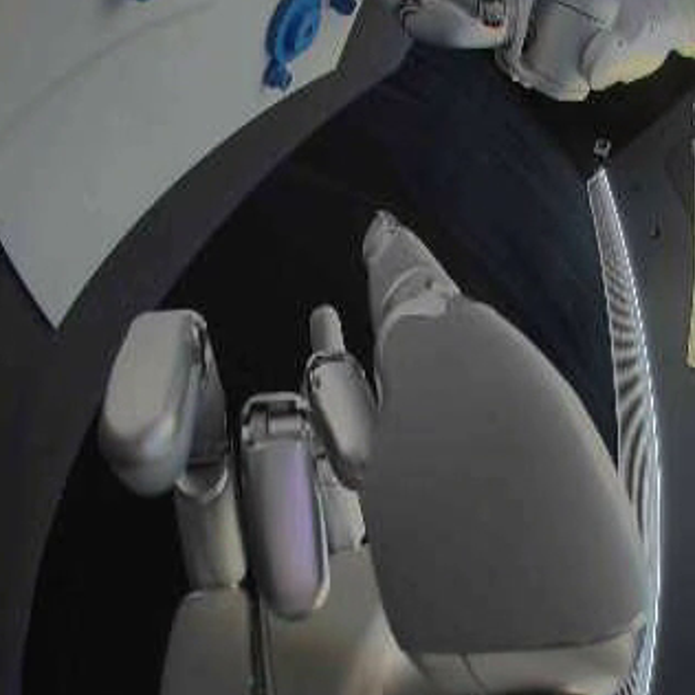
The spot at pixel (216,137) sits 22.9 cm from the camera.
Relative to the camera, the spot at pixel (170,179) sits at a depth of 20.4 cm.
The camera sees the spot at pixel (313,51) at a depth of 27.6 cm.
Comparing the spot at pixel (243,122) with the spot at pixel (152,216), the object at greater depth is the spot at pixel (243,122).
